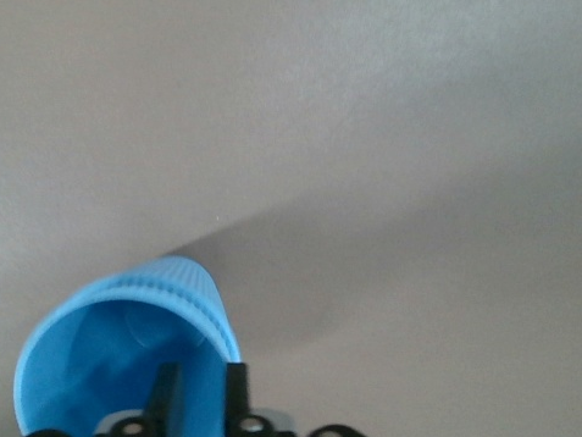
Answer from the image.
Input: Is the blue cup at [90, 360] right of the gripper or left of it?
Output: Left
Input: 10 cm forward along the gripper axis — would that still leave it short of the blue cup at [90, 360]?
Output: Nope
